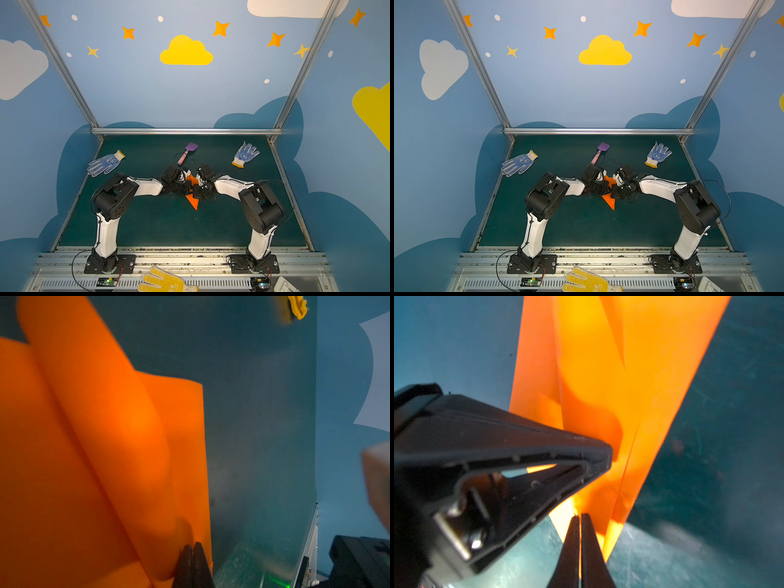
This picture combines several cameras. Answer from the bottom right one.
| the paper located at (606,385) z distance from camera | 0.08 metres |
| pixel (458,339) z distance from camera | 0.12 metres |
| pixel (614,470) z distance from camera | 0.09 metres |
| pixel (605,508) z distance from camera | 0.10 metres |
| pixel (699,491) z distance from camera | 0.08 metres |
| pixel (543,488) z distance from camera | 0.08 metres |
